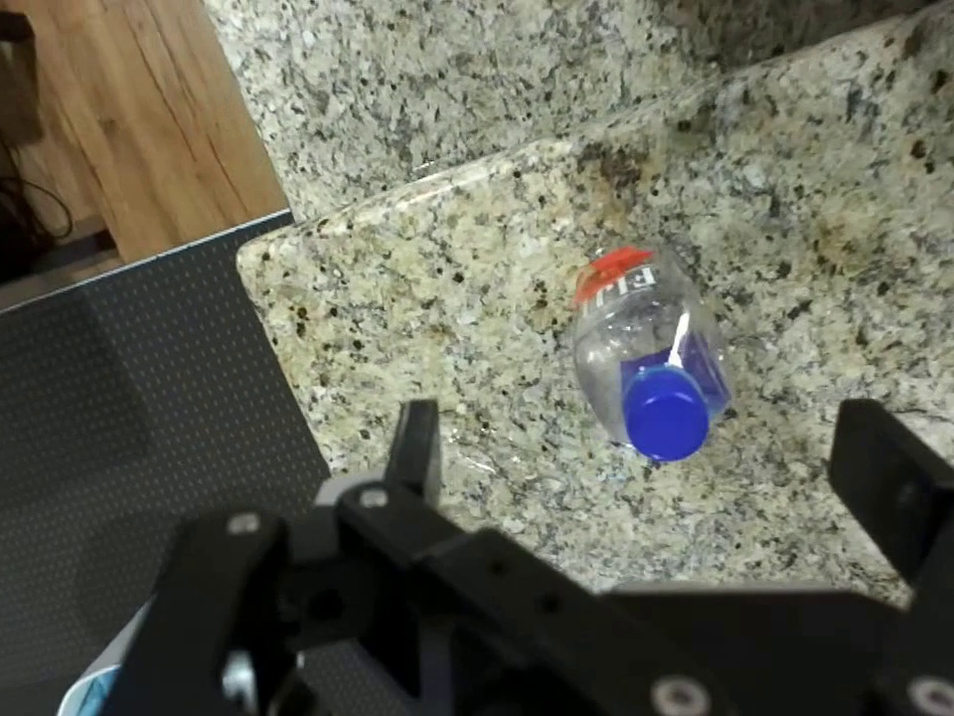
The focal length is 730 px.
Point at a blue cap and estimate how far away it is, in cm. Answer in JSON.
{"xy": [666, 409], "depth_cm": 23.4}
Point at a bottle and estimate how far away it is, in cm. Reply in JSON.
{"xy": [648, 344], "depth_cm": 28.8}
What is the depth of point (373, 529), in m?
0.107
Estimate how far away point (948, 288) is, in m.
0.413
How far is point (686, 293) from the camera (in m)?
0.314
